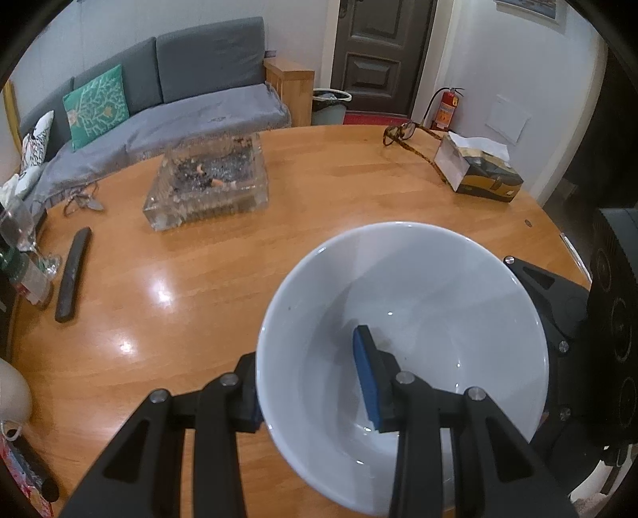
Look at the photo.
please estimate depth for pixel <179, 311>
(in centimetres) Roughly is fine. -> 20
